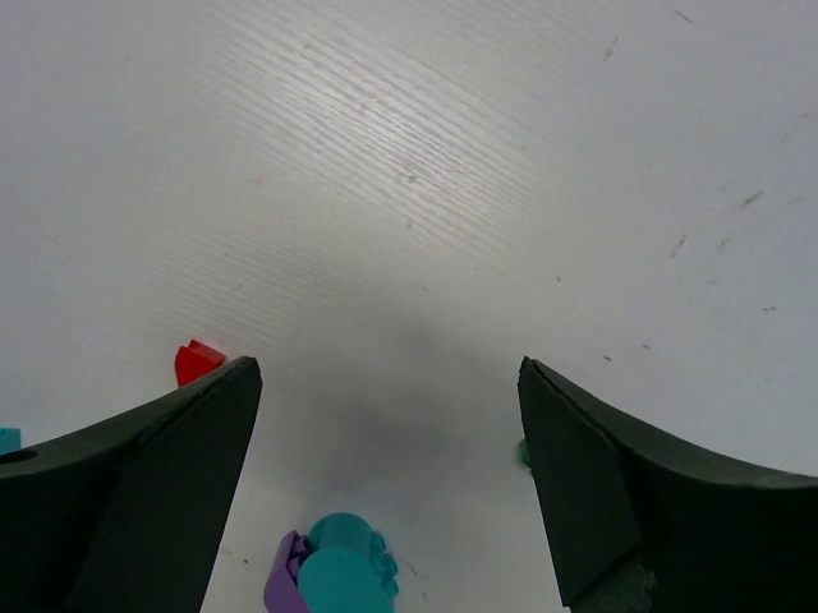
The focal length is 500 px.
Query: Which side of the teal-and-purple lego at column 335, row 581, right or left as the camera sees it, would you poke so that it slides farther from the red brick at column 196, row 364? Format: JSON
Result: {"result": "left"}
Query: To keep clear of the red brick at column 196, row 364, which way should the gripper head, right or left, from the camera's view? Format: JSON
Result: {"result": "right"}
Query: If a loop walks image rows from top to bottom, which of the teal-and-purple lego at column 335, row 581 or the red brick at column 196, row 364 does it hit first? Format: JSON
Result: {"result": "the red brick"}
